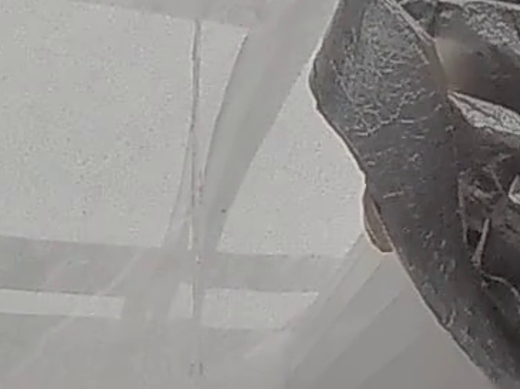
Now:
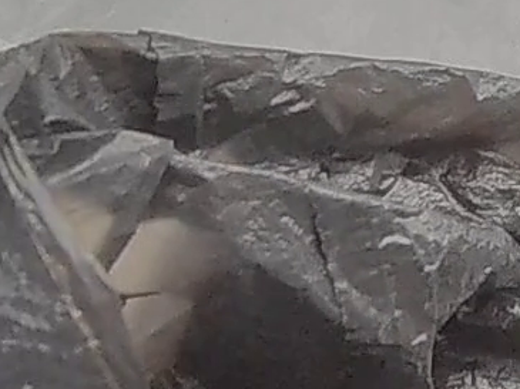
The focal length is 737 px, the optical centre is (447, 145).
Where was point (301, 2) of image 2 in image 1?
out of view
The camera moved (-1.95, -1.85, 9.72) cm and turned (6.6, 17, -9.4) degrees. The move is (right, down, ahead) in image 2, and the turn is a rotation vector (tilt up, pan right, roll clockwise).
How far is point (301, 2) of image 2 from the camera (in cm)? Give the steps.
In image 1: out of view, so can't triangulate
Estimated depth ≈ 64.7 cm
